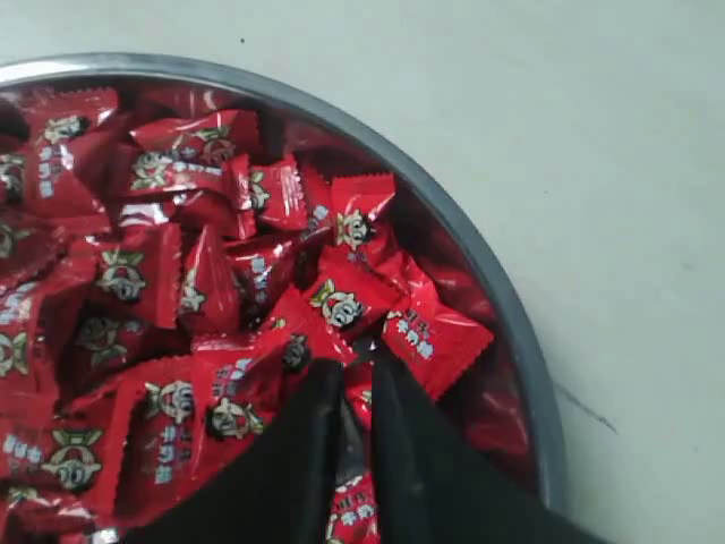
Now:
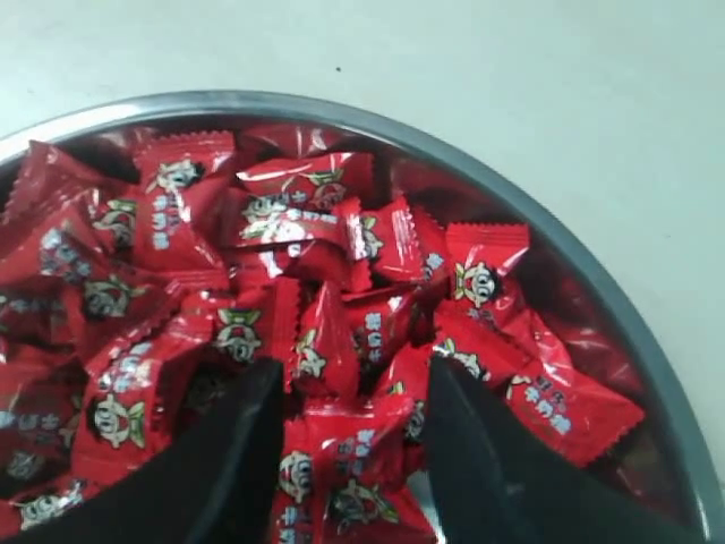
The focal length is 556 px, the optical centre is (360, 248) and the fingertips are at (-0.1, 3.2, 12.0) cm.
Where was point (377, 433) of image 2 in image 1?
[253, 361]
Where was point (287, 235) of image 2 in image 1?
[172, 185]
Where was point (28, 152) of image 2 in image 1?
out of view
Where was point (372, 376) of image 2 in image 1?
[258, 315]
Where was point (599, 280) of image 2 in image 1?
[458, 222]
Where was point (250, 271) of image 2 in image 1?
[137, 218]
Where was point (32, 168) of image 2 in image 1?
out of view
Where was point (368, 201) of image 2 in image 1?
[257, 157]
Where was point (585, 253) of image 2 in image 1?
[446, 198]
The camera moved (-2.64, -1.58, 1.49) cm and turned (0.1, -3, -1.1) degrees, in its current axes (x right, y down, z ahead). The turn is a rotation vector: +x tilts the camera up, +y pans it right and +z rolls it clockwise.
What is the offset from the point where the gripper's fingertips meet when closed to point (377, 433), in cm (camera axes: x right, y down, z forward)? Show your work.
Match in image 1: (253, 361)
Lens distortion: small
Without the rotation = (253, 361) rotated by (-0.1, 3, 1.1) degrees = (281, 359)
Disparity in x = 281 − 377 = -96 px
Pixels from centre = 281 − 360 = -79 px
Depth = (focal length × move right − pixels from centre × move ahead) / disparity = (556 × (-2.64) − (-79) × 1.49) / (-96) = (-1467.84 − (-117.71)) / (-96) = -1350.13 / (-96) = 14.1 cm
Right of the camera = (x − centre x) × depth / focal length = (377 − 360) × 14.1 / 556 = 0.4 cm
Down from the camera = (y − centre y) × depth / focal length = (433 − 248) × 14.1 / 556 = 4.7 cm
Offset = (right, down, depth) − fingertips = (0.4, 4.7, 14.1) − (-0.1, 3.2, 12.0) = (0.5, 1.5, 2.1) cm
Between the fingers? no
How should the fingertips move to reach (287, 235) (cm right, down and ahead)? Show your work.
Match in image 1: (172, 185)
Lens distortion: small
Without the rotation = (172, 185) rotated by (-0.1, 3, 1.1) degrees = (205, 184)
Disparity in x = 205 − 287 = -82 px
Pixels from centre = 205 − 360 = -155 px
Depth = (focal length × move right − pixels from centre × move ahead) / disparity = (556 × (-2.64) − (-155) × 1.49) / (-82) = (-1467.84 − (-230.95)) / (-82) = -1236.89 / (-82) = 15.1 cm
Right of the camera = (x − centre x) × depth / focal length = (287 − 360) × 15.1 / 556 = -2.0 cm
Down from the camera = (y − centre y) × depth / focal length = (235 − 248) × 15.1 / 556 = -0.4 cm
Offset = (right, down, depth) − fingertips = (-2.0, -0.4, 15.1) − (-0.1, 3.2, 12.0) = (-1.9, -3.6, 3.1) cm
Between the fingers? no
